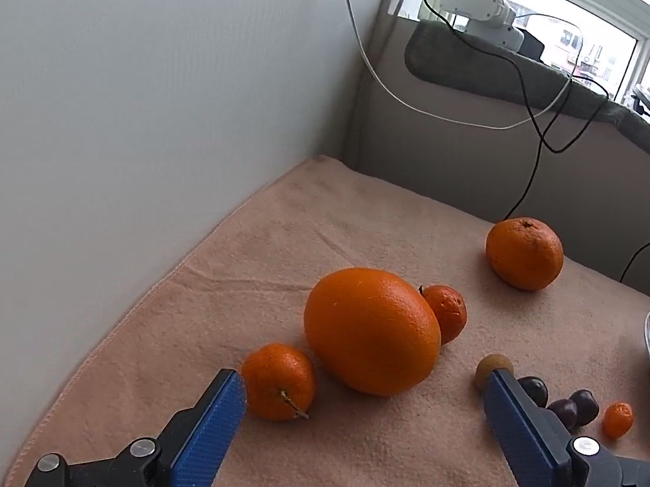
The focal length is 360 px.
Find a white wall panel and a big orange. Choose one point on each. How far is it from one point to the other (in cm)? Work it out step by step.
White wall panel: pixel (107, 90), depth ≈ 10.8 cm
Big orange: pixel (371, 330), depth ≈ 17.2 cm
Gap in the image plane ≈ 15.1 cm
Depth gap = 17.2 - 10.8 = 6.4 cm
Straight-line distance = sqrt(gap in the image plane^2 + depth gap^2) = sqrt(15.1^2 + 6.4^2) = 16.4 cm
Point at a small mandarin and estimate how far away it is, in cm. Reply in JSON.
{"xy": [279, 382], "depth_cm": 15.7}
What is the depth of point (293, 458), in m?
0.154
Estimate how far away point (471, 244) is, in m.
0.345
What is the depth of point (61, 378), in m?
0.130
